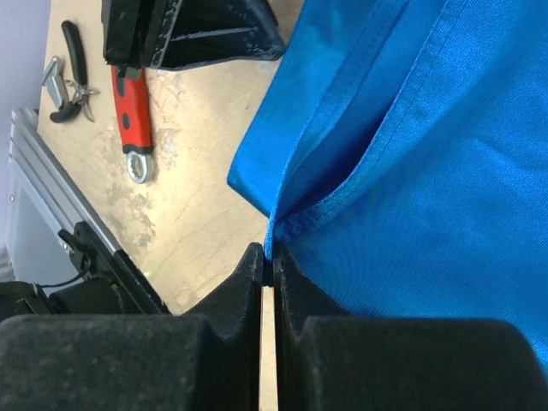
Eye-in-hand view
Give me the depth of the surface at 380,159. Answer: 7.6 inches.
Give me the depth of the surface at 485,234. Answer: 7.3 inches.
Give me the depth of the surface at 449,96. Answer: 6.9 inches.
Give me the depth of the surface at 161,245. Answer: 14.2 inches.
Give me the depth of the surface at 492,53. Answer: 6.5 inches.
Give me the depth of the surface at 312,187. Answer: 6.8 inches.
